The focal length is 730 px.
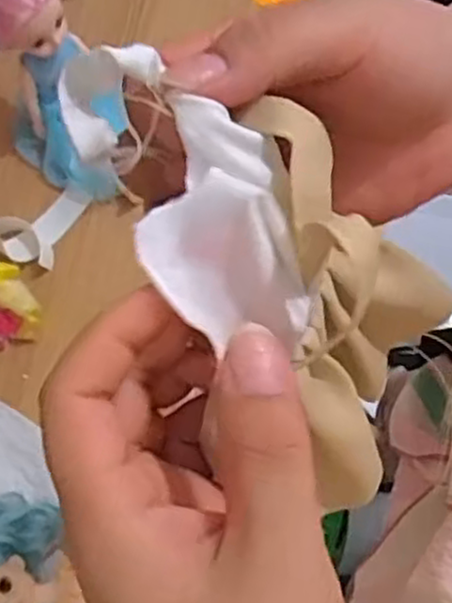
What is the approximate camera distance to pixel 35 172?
29.18 inches

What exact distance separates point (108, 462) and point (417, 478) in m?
0.275

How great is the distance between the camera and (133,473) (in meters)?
0.187

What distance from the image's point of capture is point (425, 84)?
243 millimetres

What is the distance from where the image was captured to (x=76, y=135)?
21.4 cm

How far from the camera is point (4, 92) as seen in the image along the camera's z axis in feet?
2.529

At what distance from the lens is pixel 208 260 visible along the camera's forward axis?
20.4 centimetres

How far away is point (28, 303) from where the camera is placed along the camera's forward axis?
2.136ft

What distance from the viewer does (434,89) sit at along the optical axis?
0.805ft

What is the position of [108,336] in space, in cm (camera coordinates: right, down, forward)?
(-3.2, 1.0, 19.7)

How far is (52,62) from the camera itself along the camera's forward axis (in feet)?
2.193

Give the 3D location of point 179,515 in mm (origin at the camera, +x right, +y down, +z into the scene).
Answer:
(-12, 54, 181)

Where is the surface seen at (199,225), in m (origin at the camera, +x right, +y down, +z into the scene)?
(-0.007, -0.020, 0.202)
